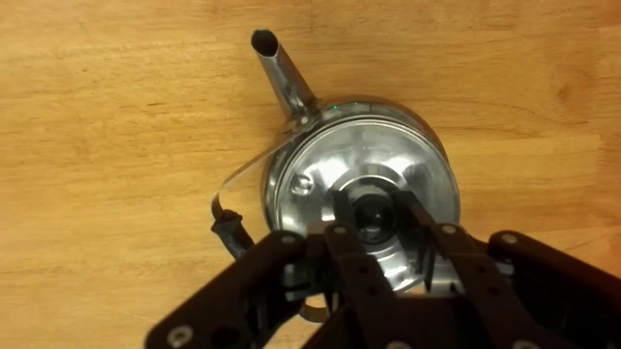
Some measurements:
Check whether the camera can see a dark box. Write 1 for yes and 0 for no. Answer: 0
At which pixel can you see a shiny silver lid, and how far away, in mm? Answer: x=369, y=146, 168 mm
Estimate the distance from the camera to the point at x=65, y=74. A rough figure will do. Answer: The point at x=65, y=74 lies at roughly 230 mm from the camera.
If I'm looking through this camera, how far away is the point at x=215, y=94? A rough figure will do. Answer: From the viewpoint of this photo, the point at x=215, y=94 is 240 mm away.
